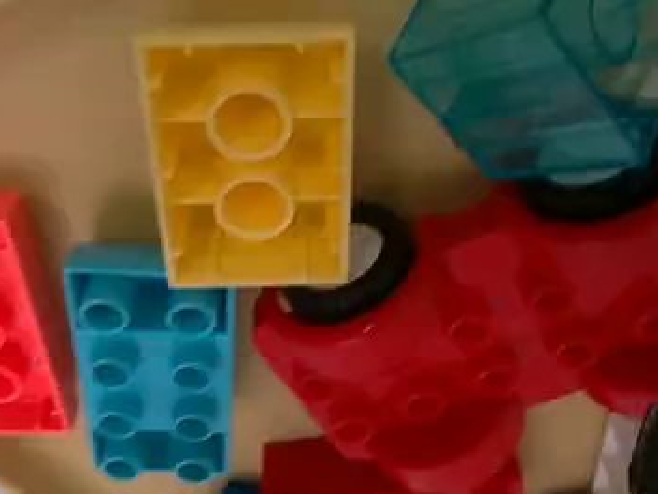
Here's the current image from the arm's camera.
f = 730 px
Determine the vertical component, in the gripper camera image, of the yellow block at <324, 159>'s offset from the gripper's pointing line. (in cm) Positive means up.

2.2

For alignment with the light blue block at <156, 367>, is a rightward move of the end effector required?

No

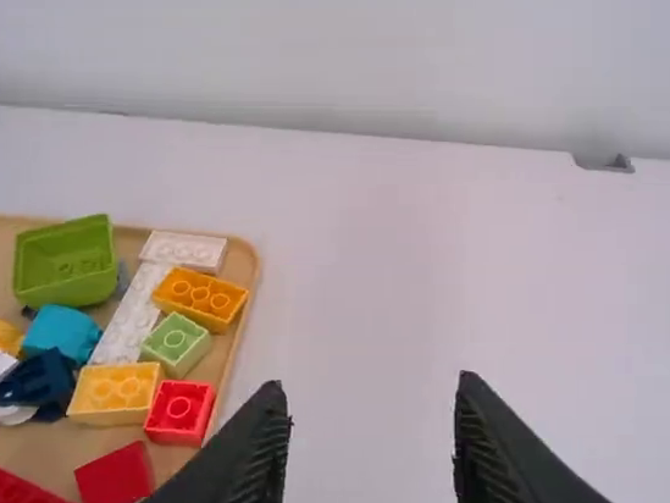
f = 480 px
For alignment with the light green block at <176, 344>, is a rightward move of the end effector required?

No

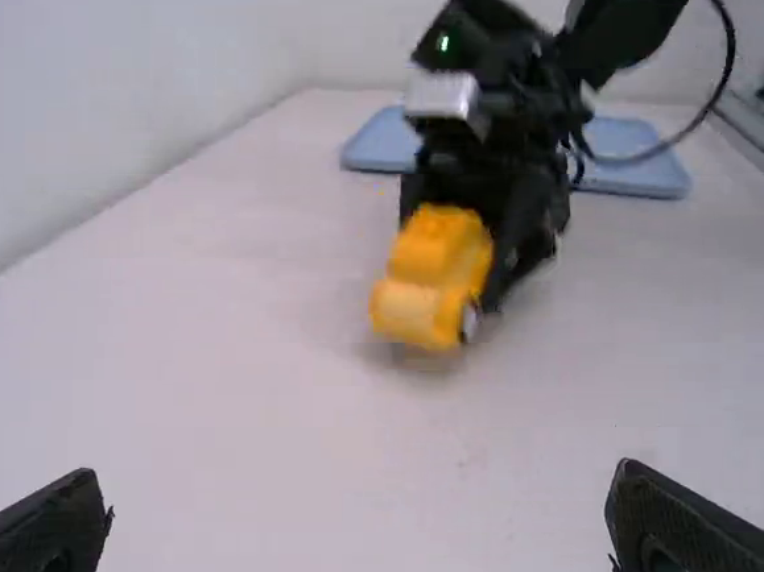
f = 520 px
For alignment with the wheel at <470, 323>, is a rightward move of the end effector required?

Yes

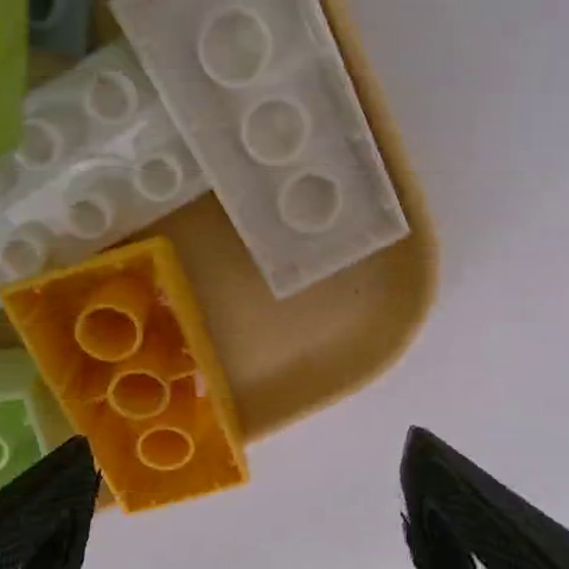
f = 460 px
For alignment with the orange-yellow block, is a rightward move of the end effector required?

No

